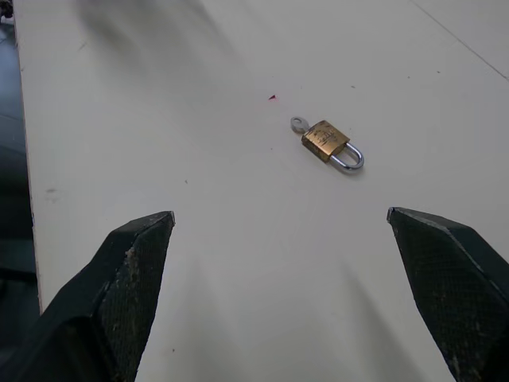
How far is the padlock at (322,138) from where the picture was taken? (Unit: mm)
205
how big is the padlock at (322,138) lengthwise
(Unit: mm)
57
